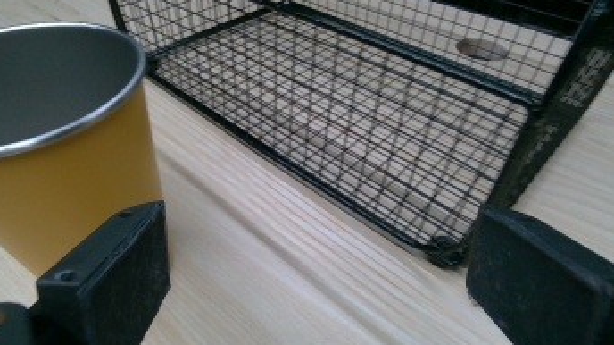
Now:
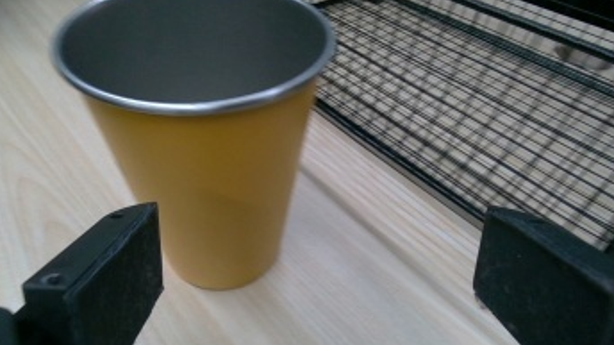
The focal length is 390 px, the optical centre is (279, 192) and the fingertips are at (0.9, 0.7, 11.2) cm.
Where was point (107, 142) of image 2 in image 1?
out of view
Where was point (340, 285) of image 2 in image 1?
[229, 296]
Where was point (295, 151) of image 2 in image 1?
[148, 165]
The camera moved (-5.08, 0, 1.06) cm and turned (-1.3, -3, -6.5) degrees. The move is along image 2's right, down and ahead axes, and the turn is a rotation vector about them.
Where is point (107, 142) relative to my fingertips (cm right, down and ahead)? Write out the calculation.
In image 1: out of view, so can't triangulate
Depth ≈ 12.0 cm
Right of the camera = (x - centre x) · depth / focal length = (107 - 279) · 12.0 / 390 = -5.3 cm
Down from the camera = (y - centre y) · depth / focal length = (142 - 192) · 12.0 / 390 = -1.5 cm
Offset = (right, down, depth) - fingertips = (-5.3, -1.5, 12.0) - (0.9, 0.7, 11.2) = (-6.2, -2.2, 0.8) cm
Would closing now pinch that exact spot? no
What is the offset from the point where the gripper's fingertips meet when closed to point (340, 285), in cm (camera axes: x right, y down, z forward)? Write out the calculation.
In image 1: (229, 296)
Lens distortion: small
Without the rotation = (229, 296) rotated by (1.3, 3, 6.5) degrees = (239, 281)
Parallax in x = 239 - 340 = -101 px
Pixels from centre = 239 - 279 = -40 px
Depth = (focal length · move right - pixels from centre · move ahead) / parallax = (390 · (-5.08) - (-40) · 1.06) / (-101) = (-1981.2 - (-42.4)) / (-101) = -1938.8 / (-101) = 19.2 cm
Right of the camera = (x - centre x) · depth / focal length = (340 - 279) · 19.2 / 390 = 3.0 cm
Down from the camera = (y - centre y) · depth / focal length = (285 - 192) · 19.2 / 390 = 4.6 cm
Offset = (right, down, depth) - fingertips = (3.0, 4.6, 19.2) - (0.9, 0.7, 11.2) = (2.1, 3.9, 8.0) cm
Would closing now pinch that exact spot? no
